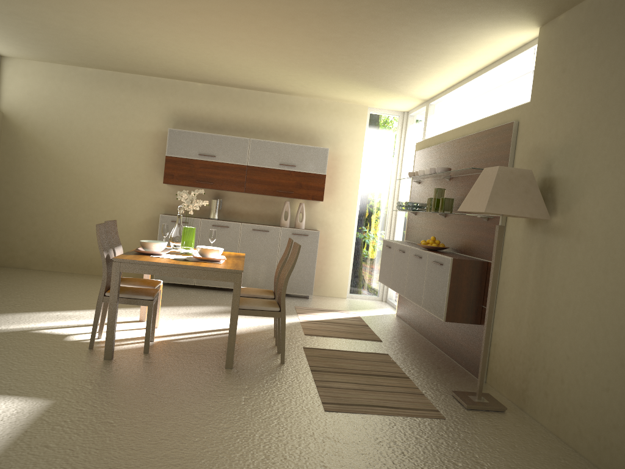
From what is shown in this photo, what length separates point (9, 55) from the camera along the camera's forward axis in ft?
24.9

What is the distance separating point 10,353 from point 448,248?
4156mm

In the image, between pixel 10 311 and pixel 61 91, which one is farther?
pixel 61 91

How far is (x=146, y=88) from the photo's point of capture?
26.0ft

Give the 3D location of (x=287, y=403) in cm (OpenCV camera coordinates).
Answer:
(-17, 115, 368)

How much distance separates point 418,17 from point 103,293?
3.43 metres

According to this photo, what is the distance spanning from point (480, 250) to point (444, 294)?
555mm

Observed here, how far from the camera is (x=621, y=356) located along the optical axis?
10.1ft

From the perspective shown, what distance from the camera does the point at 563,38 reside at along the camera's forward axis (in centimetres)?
403

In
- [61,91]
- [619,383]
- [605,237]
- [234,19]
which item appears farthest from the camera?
[61,91]

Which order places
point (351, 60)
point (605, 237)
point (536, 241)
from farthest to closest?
1. point (351, 60)
2. point (536, 241)
3. point (605, 237)

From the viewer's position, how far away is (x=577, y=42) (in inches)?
151

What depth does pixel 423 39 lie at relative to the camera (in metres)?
5.01

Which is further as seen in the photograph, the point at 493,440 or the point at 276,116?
the point at 276,116

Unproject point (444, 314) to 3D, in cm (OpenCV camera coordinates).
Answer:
(117, 71, 478)

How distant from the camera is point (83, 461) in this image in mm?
2608

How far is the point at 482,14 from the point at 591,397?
2.91 metres

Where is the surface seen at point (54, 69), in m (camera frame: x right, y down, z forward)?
(-3.71, -2.37, 7.76)

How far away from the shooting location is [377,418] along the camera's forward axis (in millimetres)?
3579

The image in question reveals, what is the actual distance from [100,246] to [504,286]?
3.34 m

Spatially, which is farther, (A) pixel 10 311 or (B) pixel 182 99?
(B) pixel 182 99

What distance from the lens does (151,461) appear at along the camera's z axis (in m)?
2.67

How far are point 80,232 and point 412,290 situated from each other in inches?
197
